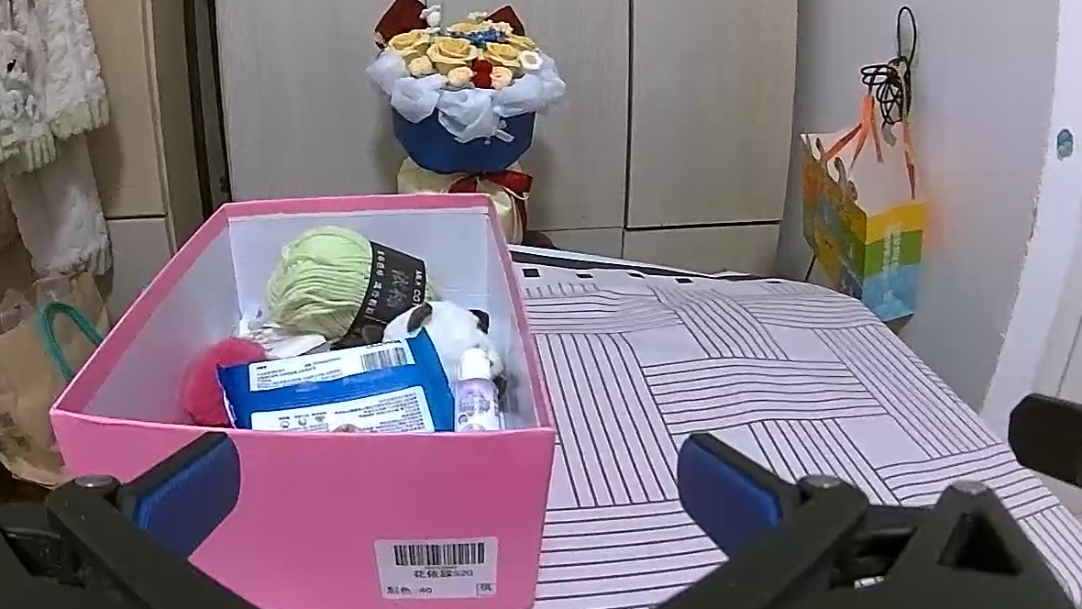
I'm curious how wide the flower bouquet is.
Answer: Around 26.5 cm
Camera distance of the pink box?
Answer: Around 26.8 cm
